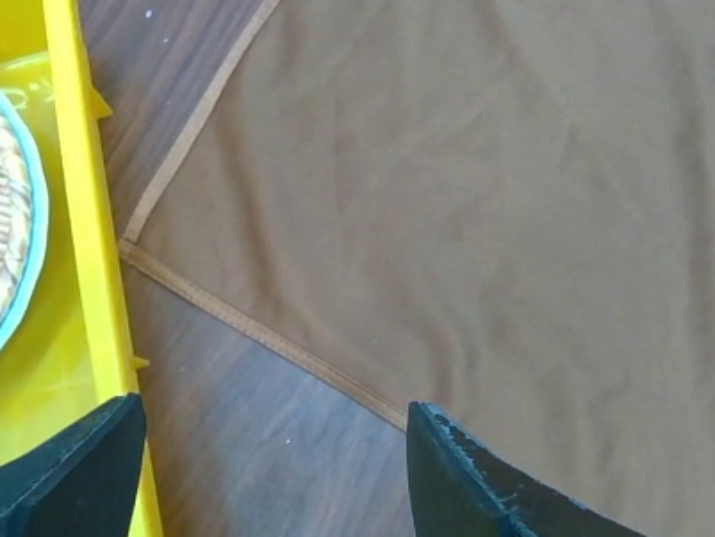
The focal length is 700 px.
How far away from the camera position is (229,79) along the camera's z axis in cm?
34.6

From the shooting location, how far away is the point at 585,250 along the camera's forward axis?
0.32 metres

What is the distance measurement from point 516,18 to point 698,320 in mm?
167

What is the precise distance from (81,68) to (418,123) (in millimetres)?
154

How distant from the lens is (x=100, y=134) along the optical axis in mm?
339

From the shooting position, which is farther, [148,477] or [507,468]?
[148,477]

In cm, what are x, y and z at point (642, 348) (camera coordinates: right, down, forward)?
(12.4, 3.5, 31.0)

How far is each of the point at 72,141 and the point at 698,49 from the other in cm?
29.1

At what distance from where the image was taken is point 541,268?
0.32 m

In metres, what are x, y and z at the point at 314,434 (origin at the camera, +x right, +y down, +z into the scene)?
(-0.019, 0.073, 0.303)

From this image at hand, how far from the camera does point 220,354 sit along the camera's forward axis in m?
0.31

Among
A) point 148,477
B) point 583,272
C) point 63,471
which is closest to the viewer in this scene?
point 63,471

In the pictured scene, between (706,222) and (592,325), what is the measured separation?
0.07 meters

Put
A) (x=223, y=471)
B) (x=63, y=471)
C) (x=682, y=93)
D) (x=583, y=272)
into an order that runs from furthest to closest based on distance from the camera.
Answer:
(x=682, y=93) > (x=583, y=272) > (x=223, y=471) > (x=63, y=471)

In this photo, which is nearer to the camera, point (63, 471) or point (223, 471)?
point (63, 471)

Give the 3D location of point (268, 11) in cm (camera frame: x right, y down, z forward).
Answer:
(-4.6, -13.0, 35.5)

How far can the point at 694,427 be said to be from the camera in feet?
0.99

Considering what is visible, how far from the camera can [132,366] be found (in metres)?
0.28

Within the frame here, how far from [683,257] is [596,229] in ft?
0.13

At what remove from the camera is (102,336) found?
0.25 meters

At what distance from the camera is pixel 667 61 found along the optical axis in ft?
1.13

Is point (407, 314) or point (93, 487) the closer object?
point (93, 487)

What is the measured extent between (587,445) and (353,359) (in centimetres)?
10.6
